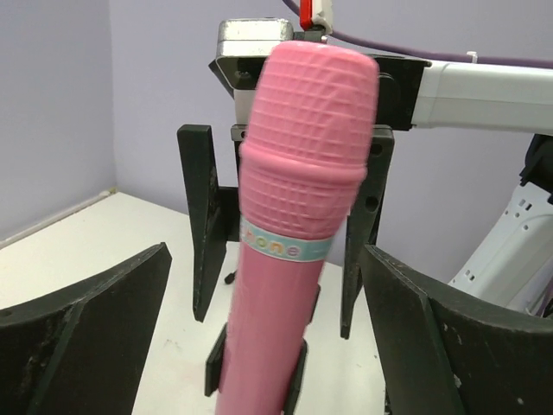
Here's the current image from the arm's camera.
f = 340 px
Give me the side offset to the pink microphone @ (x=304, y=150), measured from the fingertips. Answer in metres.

Best guess: 0.015m to the right.

